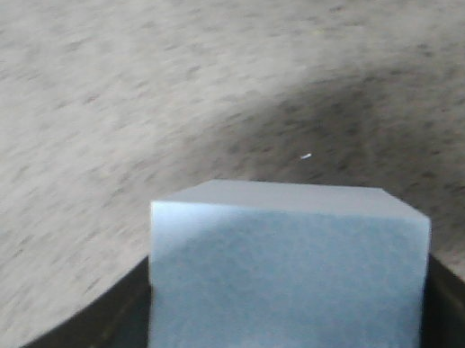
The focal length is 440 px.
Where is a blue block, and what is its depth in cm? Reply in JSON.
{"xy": [282, 281], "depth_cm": 9.3}
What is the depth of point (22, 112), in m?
0.191
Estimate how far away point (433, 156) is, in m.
0.173
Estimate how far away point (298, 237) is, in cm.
9.2
